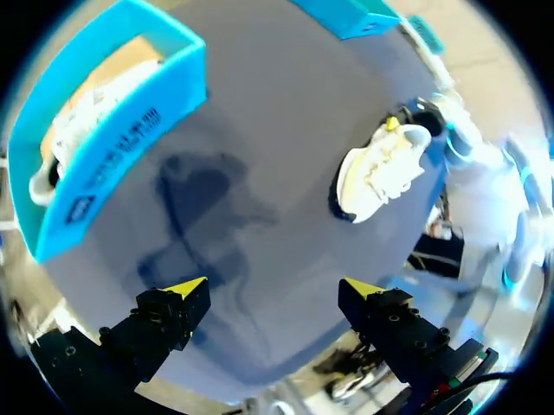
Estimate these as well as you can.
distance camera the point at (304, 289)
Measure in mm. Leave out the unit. 348
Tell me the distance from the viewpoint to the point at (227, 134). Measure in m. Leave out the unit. 0.267
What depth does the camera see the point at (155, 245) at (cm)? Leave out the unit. 25.2
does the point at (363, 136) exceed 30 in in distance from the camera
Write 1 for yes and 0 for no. 0
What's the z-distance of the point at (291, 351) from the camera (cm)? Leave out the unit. 37.0
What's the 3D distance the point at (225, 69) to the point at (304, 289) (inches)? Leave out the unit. 17.8
